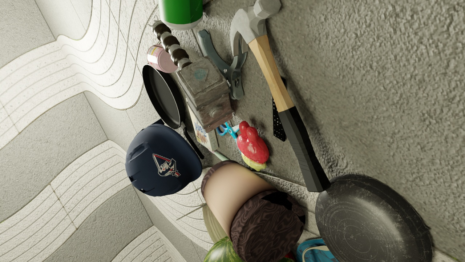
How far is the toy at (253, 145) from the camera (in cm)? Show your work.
Edge pixels: (240, 122), (264, 168)
Actual size ≈ 11.6 cm
Size in the image = √((264 - 240)² + (168 - 122)²) = 52 px
Focal length ≈ 330 px
Depth = focal length · actual size / size in the image = 330 · 11.6 / 52 = 73.6 cm
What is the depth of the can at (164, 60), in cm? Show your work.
Edge pixels: (150, 47), (173, 72)
Actual size ≈ 9.1 cm
Size in the image = √((173 - 150)² + (72 - 47)²) = 34 px
Depth = focal length · actual size / size in the image = 330 · 9.1 / 34 = 88.3 cm
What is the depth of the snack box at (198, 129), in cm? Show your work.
Edge pixels: (186, 98), (213, 153)
Actual size ≈ 17.0 cm
Size in the image = √((213 - 186)² + (153 - 98)²) = 61 px
Depth = focal length · actual size / size in the image = 330 · 17.0 / 61 = 92.0 cm
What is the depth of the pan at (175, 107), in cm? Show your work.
Edge pixels: (154, 68), (199, 157)
Actual size ≈ 31.4 cm
Size in the image = √((199 - 154)² + (157 - 68)²) = 100 px
Depth = focal length · actual size / size in the image = 330 · 31.4 / 100 = 103.6 cm
